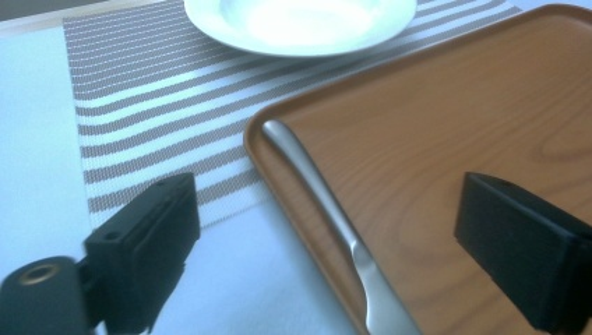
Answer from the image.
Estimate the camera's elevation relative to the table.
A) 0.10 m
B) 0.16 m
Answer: B)
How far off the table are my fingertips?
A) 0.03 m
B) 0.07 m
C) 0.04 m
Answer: B)
